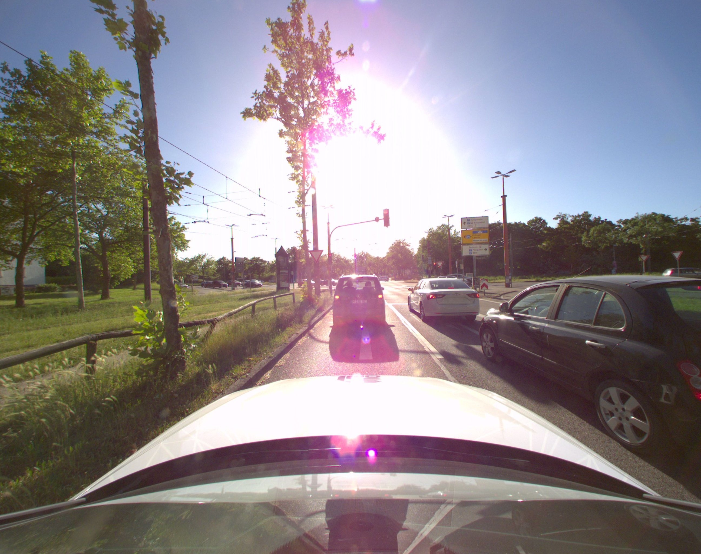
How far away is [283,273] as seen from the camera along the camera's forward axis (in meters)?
30.2

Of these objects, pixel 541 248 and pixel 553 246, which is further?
pixel 541 248

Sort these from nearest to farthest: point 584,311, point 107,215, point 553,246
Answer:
point 584,311 → point 107,215 → point 553,246

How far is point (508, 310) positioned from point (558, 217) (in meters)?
76.4

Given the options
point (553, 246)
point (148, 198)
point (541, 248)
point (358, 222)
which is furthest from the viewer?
point (541, 248)

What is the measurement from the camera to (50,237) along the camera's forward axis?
78.0 feet

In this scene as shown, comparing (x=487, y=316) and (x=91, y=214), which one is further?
(x=91, y=214)

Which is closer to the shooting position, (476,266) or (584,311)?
(584,311)

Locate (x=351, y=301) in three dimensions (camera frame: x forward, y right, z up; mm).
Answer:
(8181, -121, -806)

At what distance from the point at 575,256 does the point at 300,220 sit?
6700cm

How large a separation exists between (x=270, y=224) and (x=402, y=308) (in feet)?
49.2

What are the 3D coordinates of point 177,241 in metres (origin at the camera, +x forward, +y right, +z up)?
(28.20, -19.09, 3.61)

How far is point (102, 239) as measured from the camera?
26.9 metres

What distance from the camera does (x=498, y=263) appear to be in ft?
215

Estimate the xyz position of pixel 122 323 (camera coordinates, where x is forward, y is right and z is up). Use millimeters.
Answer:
(8758, -7765, -1597)

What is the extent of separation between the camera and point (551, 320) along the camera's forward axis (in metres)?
3.19

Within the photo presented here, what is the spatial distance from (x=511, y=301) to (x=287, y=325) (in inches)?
225

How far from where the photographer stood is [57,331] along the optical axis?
7.63m

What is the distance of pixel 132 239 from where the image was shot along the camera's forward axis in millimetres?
28221

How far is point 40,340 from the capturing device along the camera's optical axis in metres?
6.66

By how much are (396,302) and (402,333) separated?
8.77 metres

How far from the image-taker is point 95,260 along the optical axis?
30455 millimetres

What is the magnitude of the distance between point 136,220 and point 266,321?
25.2 m
